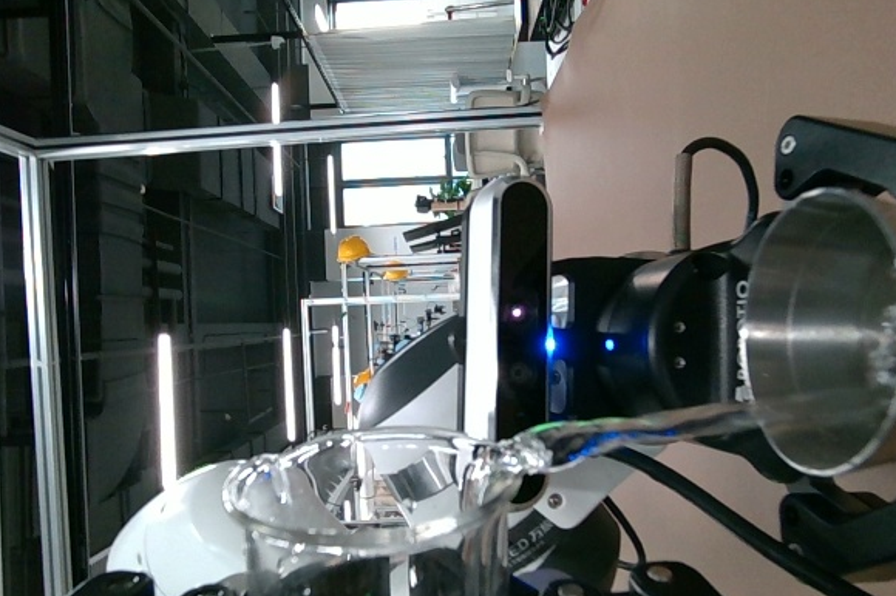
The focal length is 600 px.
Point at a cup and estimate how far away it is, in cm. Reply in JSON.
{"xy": [379, 538], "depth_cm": 9.7}
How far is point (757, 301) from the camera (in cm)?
14.5
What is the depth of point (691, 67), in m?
0.539
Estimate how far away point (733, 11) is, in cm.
45.8
